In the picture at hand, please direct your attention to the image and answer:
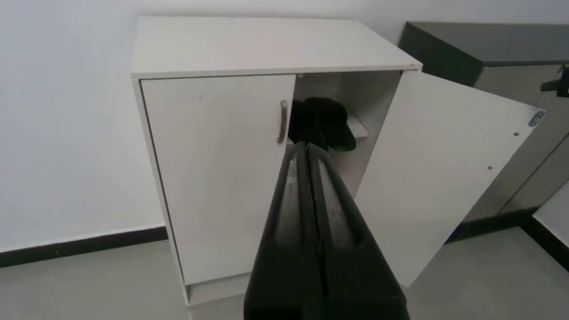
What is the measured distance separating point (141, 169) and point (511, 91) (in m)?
0.849

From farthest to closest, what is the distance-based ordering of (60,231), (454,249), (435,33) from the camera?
(454,249)
(60,231)
(435,33)

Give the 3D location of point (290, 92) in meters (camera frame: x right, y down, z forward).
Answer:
(0.007, -0.100, 0.458)

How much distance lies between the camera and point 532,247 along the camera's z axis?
1102mm

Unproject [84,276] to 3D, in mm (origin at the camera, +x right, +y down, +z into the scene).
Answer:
(-555, 324, 826)

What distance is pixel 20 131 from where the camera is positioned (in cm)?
61.6

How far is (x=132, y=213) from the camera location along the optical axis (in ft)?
2.763

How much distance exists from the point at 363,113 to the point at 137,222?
0.687 meters

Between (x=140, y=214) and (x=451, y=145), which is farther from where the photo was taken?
(x=140, y=214)

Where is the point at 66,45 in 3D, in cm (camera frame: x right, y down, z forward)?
(-39.2, -20.7, 54.6)

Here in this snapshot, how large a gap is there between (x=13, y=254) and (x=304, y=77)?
900 mm

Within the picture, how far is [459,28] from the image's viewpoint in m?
0.719

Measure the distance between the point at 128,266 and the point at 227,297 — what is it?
30.1 centimetres

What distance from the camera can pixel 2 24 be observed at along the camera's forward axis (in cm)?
50.3

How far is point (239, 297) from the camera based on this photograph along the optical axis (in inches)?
32.96

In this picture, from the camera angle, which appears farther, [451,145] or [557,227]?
[557,227]

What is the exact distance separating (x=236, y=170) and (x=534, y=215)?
126.2 centimetres

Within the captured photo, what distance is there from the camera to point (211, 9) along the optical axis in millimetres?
580

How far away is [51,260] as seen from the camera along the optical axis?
0.847 metres

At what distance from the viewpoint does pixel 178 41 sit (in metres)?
0.461

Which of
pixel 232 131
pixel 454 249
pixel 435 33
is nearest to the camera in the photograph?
pixel 232 131

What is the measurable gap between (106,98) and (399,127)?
0.583 meters
